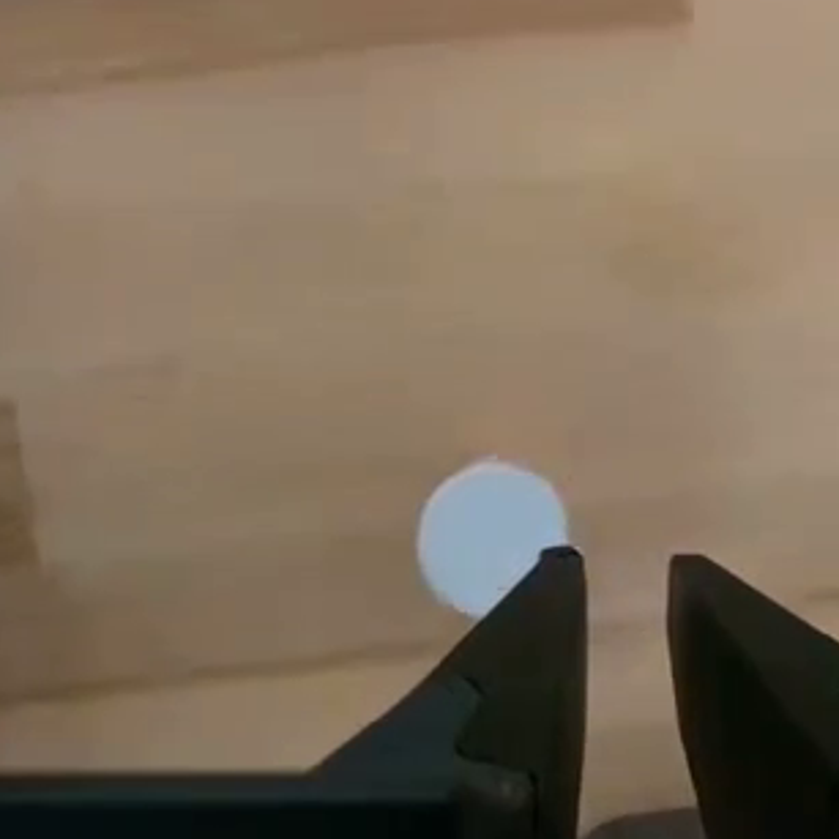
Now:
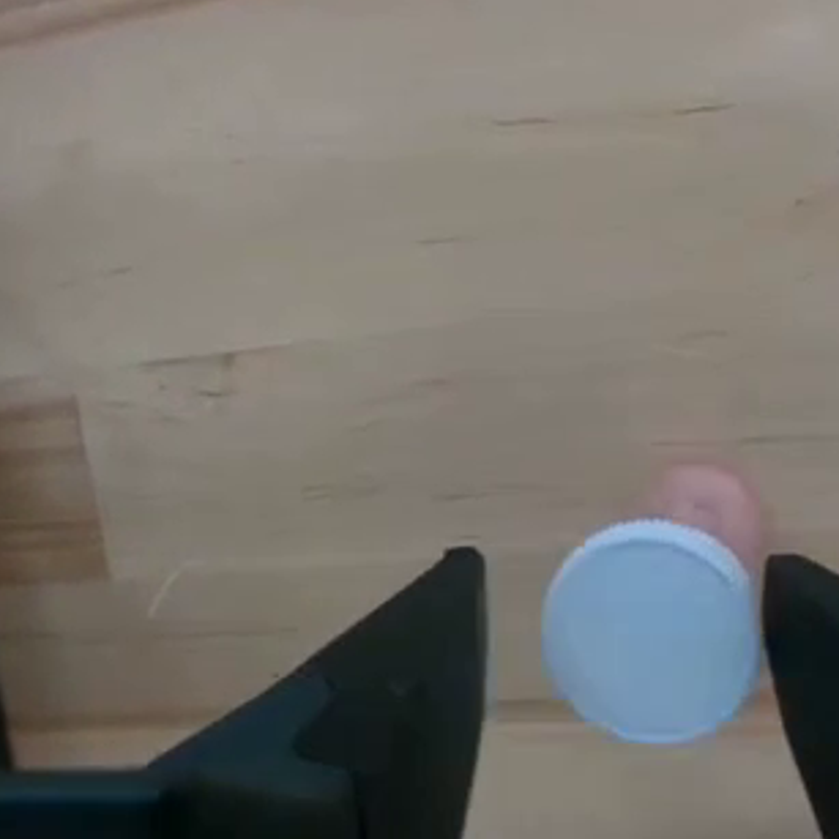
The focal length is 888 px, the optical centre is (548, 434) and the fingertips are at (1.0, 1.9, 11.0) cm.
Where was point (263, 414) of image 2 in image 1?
[174, 414]
